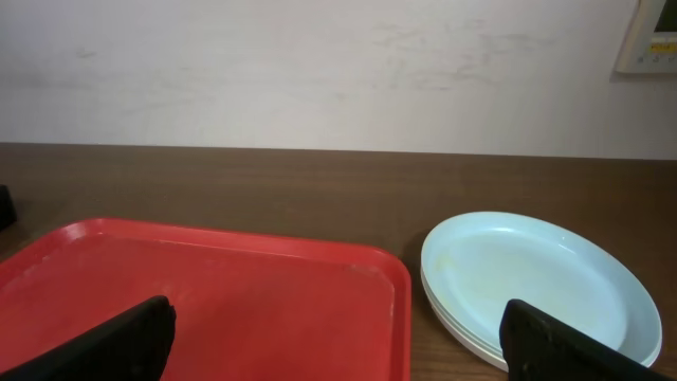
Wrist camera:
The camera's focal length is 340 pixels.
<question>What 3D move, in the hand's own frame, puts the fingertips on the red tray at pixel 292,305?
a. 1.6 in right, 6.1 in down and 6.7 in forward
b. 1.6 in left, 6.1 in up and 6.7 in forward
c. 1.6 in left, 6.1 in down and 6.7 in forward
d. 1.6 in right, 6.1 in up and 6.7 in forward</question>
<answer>c. 1.6 in left, 6.1 in down and 6.7 in forward</answer>
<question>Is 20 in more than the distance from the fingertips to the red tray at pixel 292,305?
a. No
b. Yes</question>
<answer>b. Yes</answer>
